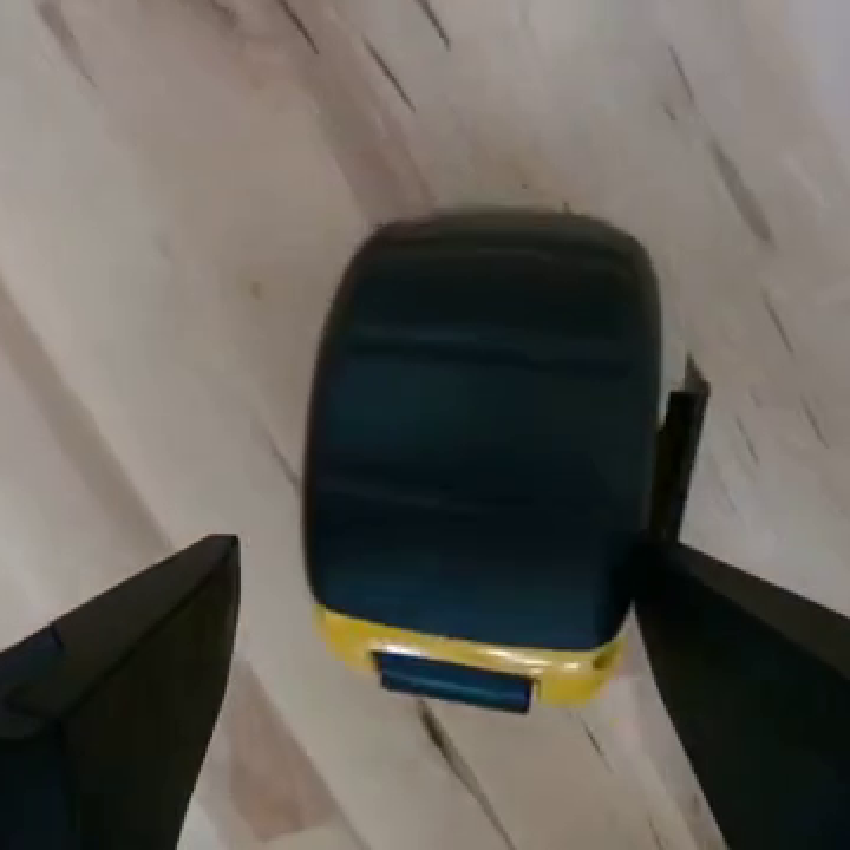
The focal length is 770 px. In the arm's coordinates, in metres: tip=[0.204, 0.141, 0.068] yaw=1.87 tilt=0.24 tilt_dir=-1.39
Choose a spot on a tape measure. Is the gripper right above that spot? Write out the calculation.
Tape measure: pixel (482, 449)
Going straight down, the gripper lands at: (443, 560)
Error right in the picture ≈ 0.005 m
Error up in the picture ≈ 0.017 m
Picture right, in the arm's axes = (cos(yaw), sin(yaw)) = (cos(1.87), sin(1.87)) = (-0.295, 0.956)
Picture up, in the arm's axes = (-sin(yaw), cos(yaw)) = (-0.956, -0.295)
Move = error right · picture right + error up · picture up = 0.005 · (-0.295, 0.956) + 0.017 · (-0.956, -0.295) = (-0.018, 0.000) m
Target = tip + move = (0.204, 0.141) + (-0.018, 0.000) = (0.186, 0.141) m
Distance to move = √((-0.018)² + 0.000²) = 0.018 m
Lined up (within 0.02 m)? 0.018 < 0.02, so yes
